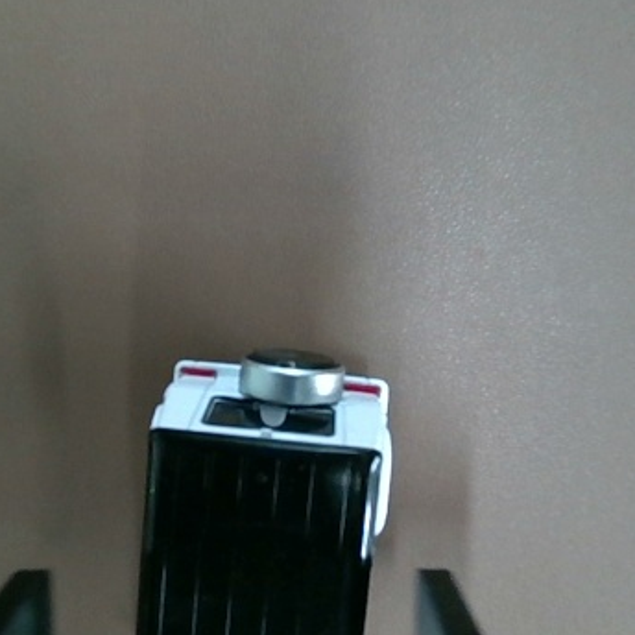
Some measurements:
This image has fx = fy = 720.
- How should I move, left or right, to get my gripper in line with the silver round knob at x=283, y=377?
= right
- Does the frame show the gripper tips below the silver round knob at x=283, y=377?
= yes
